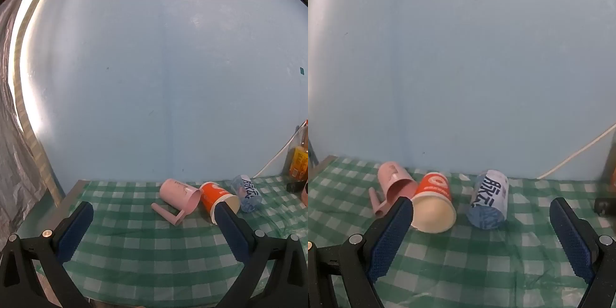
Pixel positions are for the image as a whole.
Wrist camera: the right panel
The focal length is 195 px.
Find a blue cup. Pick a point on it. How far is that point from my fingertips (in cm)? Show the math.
Where the fingertips would meet: pixel (484, 202), depth ≈ 12.9 cm
Blue cup: pixel (490, 199), depth ≈ 31.8 cm
Ahead = object depth - fingertip depth = 31.8 - 12.9 = 18.9 cm
Right of the fingertips ≈ 1.1 cm
Down from the fingertips ≈ 4.9 cm
Straight-line distance = √(ahead² + right² + down²) = √(18.9² + 1.1² + 4.9²) = 19.6 cm
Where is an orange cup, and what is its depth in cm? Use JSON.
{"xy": [433, 203], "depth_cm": 30.7}
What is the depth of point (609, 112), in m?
0.373
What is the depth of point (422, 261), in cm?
26.8
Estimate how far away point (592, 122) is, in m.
0.392
